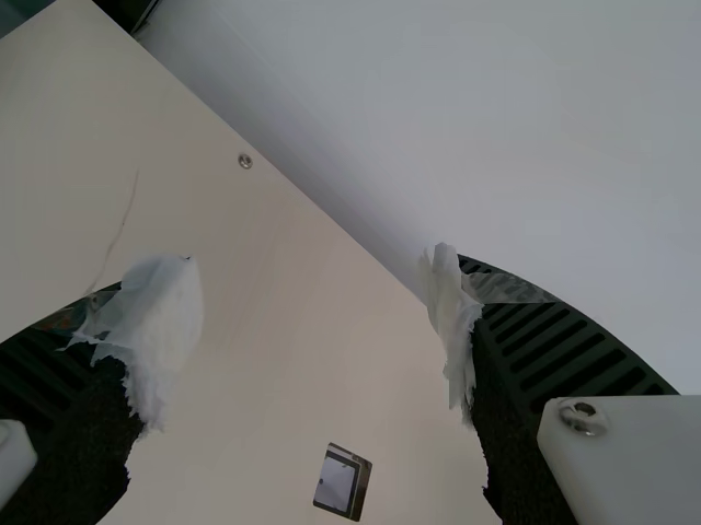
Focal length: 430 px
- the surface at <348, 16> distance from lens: 33 cm.
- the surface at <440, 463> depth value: 48 cm.
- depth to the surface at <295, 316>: 37 cm.
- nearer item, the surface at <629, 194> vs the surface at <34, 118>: The surface at <34, 118>.
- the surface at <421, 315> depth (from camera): 50 cm.
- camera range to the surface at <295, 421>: 35 cm.
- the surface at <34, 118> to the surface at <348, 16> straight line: 23 cm.
